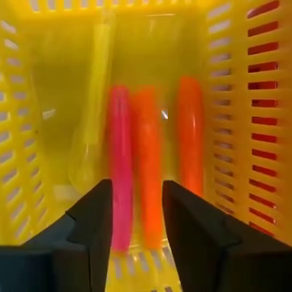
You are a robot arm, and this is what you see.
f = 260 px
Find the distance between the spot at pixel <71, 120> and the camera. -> 12.5 centimetres
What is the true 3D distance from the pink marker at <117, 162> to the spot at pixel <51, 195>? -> 3.7 centimetres
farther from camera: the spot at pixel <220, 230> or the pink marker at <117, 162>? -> the pink marker at <117, 162>
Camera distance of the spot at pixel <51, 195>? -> 12.6 centimetres
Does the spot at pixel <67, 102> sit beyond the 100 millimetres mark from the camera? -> yes
